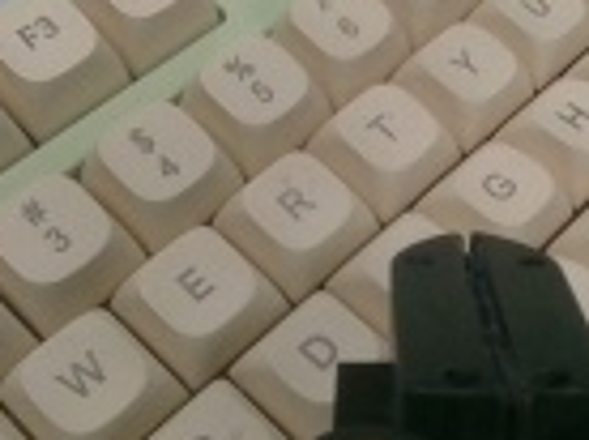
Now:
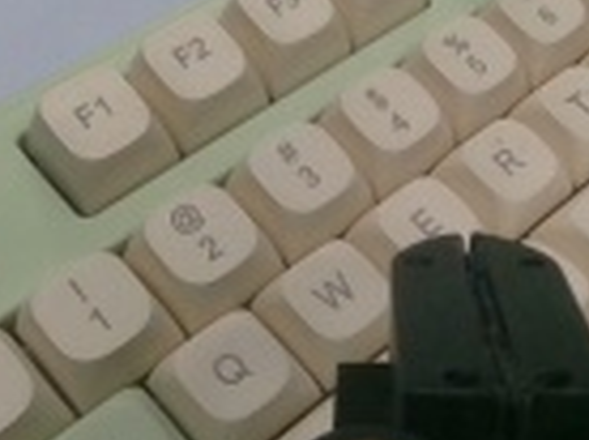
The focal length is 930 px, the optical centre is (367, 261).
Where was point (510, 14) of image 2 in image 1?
[303, 30]
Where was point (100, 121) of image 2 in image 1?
out of view
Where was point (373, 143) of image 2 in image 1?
[136, 194]
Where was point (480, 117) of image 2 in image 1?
[269, 151]
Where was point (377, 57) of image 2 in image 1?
[155, 87]
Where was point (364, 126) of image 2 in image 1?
[126, 175]
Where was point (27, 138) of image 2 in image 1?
out of view
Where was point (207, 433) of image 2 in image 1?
out of view
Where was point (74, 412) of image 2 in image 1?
out of view
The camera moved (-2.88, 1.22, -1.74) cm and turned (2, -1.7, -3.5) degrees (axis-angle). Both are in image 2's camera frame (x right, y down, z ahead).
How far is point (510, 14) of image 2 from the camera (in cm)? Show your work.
In image 1: (303, 30)
Lens distortion: small
Without the rotation = (303, 30) rotated by (-2, 1.7, 3.5) degrees = (344, 62)
Shift in x = 344 - 510 = -166 px
Pixels from centre = 344 - 367 = -23 px
Depth = (focal length * move right - pixels from centre * move ahead) / shift = (930 * (-2.88) - (-23) * (-1.74)) / (-166) = (-2678.4 - 40.02) / (-166) = -2718.42 / (-166) = 16.4 cm
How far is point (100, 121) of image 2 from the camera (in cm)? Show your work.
In image 1: out of view, so can't triangulate
Depth: about 14.2 cm
